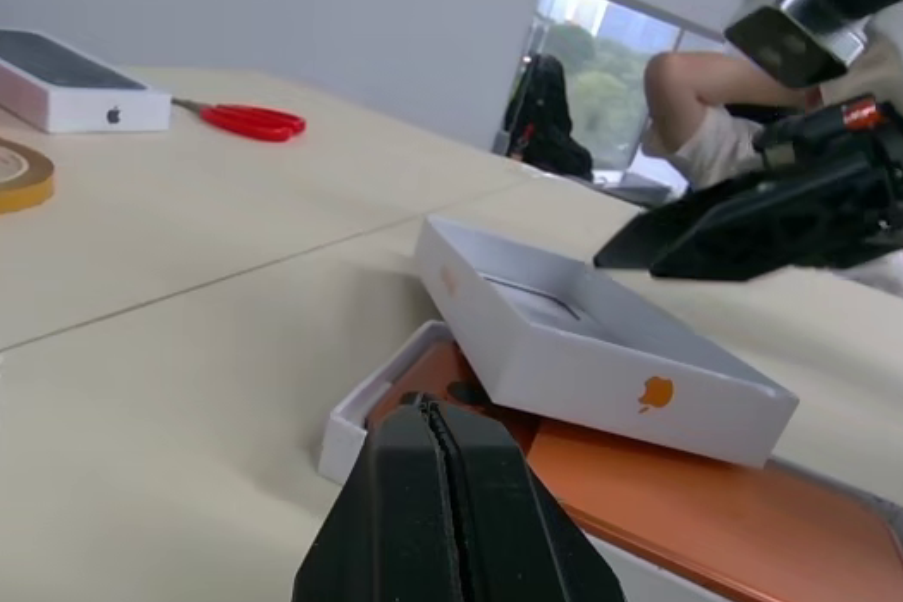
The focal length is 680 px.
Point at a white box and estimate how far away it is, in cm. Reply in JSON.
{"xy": [561, 344], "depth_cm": 19.2}
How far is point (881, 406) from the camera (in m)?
0.353
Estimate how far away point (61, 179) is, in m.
0.363
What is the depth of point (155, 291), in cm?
27.6
